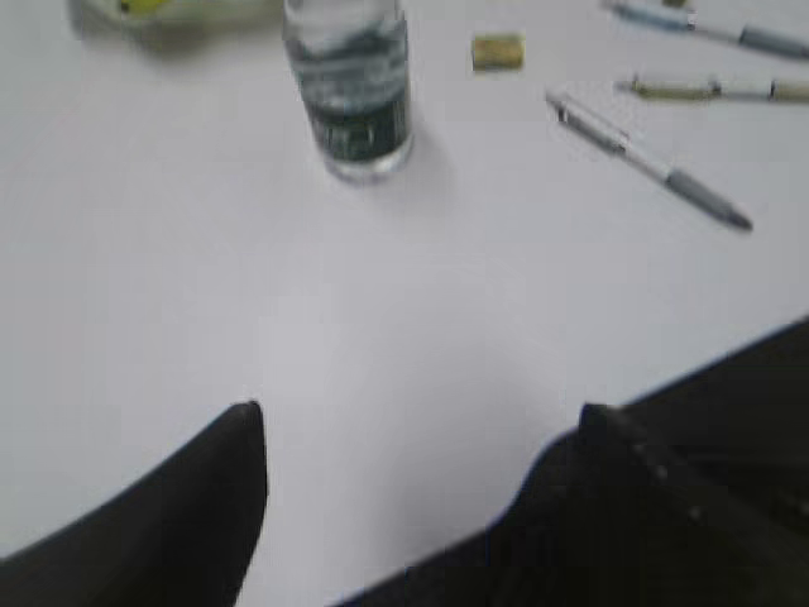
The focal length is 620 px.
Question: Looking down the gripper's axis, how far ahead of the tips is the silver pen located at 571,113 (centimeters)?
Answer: 31.4cm

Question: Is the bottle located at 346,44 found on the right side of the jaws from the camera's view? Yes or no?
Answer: No

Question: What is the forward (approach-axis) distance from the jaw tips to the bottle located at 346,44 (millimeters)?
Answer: 183mm

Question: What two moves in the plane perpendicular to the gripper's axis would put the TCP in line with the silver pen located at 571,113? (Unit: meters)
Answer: 0.103m to the right, 0.028m up

